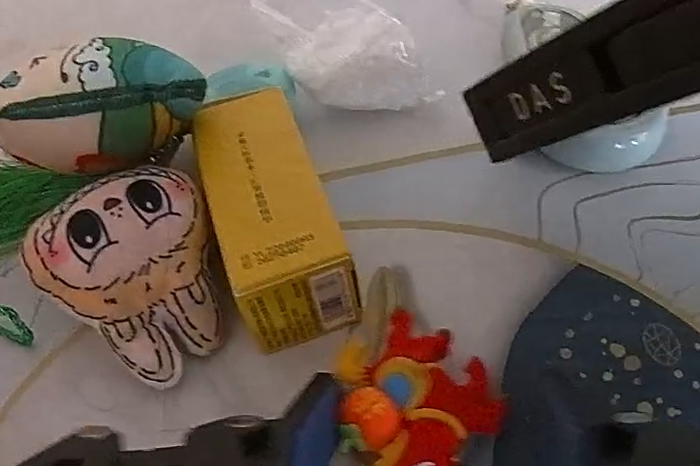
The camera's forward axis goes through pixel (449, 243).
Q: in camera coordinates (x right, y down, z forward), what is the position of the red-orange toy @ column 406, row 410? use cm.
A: -0.7, 4.1, 15.0
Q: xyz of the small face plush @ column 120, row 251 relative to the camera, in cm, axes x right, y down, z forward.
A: -8.0, 0.6, 15.7
